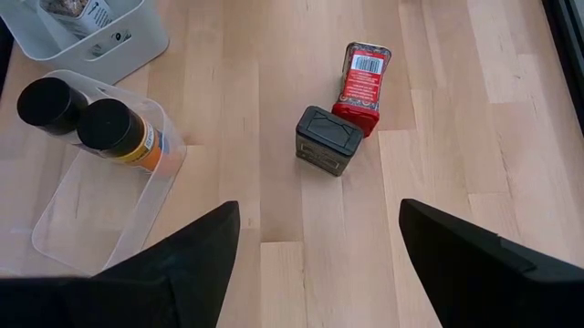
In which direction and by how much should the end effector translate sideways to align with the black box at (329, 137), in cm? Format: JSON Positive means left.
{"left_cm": -2.5}
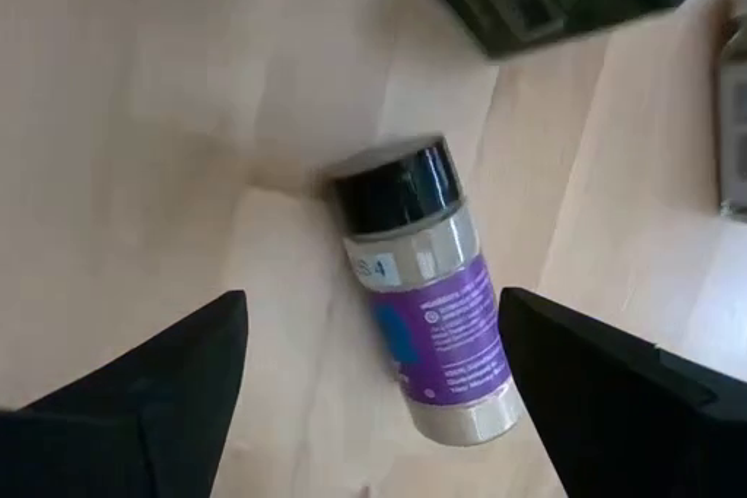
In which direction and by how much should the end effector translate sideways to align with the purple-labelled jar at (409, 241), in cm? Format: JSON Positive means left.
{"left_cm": -1.8}
